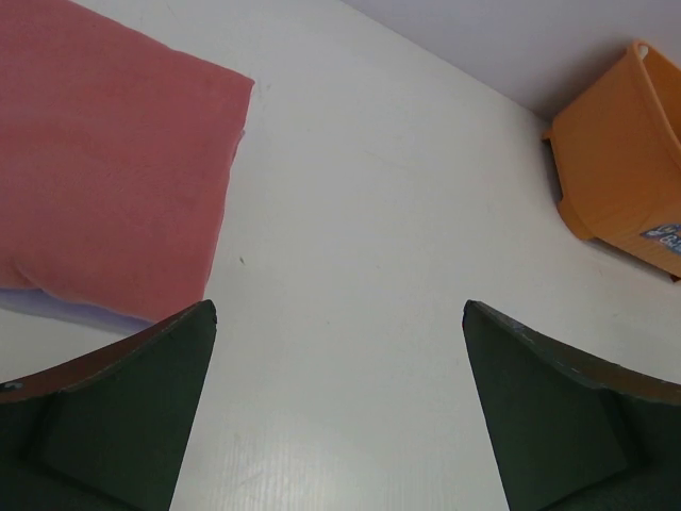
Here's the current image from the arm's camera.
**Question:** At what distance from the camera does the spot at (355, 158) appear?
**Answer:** The depth is 45.5cm.

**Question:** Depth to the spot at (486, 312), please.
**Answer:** The spot at (486, 312) sits about 12.9cm away.

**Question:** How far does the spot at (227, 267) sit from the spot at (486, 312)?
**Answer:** My estimate is 24.8cm.

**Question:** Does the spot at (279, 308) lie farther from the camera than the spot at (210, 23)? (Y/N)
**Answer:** N

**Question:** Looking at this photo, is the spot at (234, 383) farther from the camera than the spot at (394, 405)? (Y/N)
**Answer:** N

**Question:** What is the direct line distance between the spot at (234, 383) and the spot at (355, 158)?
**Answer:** Straight line: 26.9cm.

